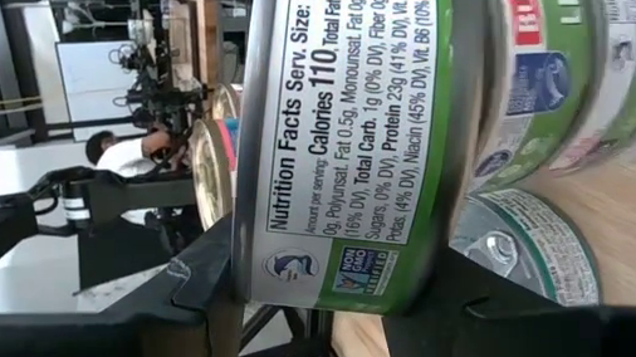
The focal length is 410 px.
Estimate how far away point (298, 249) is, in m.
0.064
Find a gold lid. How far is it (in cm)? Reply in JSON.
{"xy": [209, 156], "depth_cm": 27.0}
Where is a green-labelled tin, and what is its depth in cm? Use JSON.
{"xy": [547, 40], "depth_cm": 8.7}
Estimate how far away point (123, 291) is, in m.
3.769
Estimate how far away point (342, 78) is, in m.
0.058
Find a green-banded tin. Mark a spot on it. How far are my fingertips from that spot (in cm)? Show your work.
Where the fingertips would meet: at (314, 228), depth ≈ 10.9 cm
Green-banded tin: at (362, 97), depth ≈ 5.8 cm
Forward = object depth - fingertip depth = 5.8 - 10.9 = -5.1 cm
Right of the fingertips ≈ 0.2 cm
Down from the fingertips ≈ -2.7 cm
Total distance = sqrt(forward^2 + right^2 + down^2) = sqrt((-5.1)^2 + 0.2^2 + (-2.7)^2) = 5.8 cm
